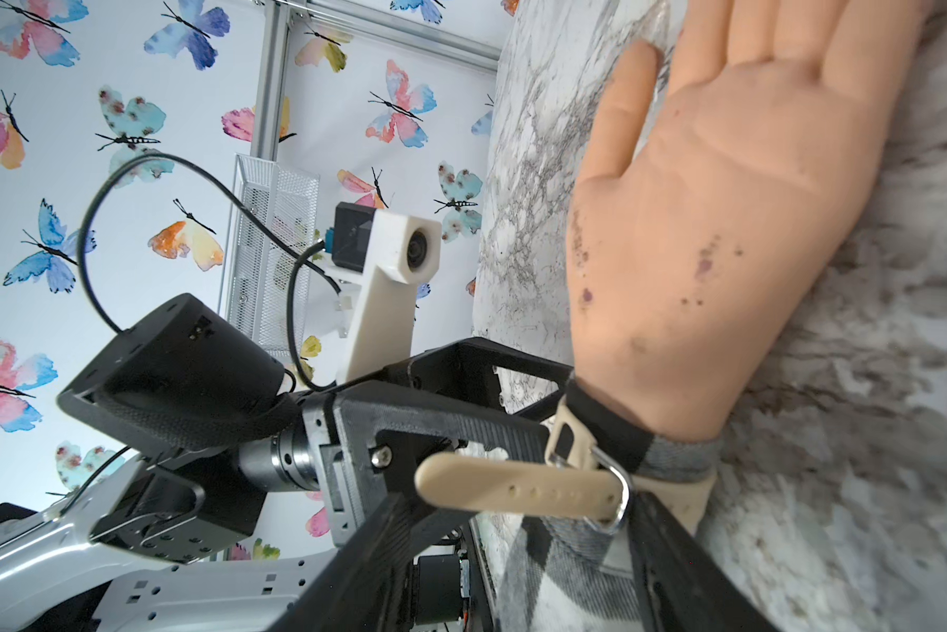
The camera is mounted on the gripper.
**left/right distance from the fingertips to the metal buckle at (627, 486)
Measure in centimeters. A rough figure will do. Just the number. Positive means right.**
3

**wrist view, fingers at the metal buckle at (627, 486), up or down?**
up

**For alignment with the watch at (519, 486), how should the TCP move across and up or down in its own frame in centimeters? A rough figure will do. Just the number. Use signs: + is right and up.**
[0, 2]

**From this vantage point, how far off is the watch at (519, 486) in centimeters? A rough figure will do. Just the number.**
8

